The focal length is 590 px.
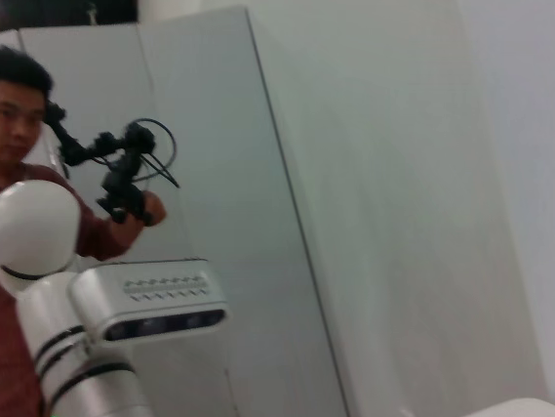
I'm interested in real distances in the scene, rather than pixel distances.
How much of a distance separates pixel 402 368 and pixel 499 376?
0.39m

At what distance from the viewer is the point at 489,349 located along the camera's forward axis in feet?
3.67

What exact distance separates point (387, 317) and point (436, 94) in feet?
2.06

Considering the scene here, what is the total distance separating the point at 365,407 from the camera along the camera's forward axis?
69.38 inches

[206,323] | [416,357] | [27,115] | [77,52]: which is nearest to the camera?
[206,323]

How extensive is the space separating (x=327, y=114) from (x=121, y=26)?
0.64m

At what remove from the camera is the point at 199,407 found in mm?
1755

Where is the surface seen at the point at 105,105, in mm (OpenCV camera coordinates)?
(-471, -282, 1642)

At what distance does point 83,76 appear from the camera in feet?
5.33

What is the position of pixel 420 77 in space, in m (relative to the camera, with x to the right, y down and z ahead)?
(0.270, -0.247, 1.112)

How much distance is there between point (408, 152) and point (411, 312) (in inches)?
15.27

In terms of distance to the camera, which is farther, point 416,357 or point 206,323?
point 416,357

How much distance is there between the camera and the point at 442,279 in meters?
1.21

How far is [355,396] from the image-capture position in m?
1.79

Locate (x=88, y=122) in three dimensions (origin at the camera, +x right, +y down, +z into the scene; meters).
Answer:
(-0.512, -0.233, 1.622)

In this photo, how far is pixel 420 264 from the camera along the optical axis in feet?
4.18

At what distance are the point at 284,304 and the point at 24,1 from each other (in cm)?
229.2

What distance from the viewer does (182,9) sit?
2427mm

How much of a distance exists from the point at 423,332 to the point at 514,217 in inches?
26.85

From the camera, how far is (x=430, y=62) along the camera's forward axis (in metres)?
1.07

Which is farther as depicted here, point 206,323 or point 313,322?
point 313,322

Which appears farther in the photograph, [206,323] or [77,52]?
[77,52]

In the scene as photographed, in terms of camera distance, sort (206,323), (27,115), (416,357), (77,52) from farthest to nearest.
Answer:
1. (77,52)
2. (416,357)
3. (27,115)
4. (206,323)
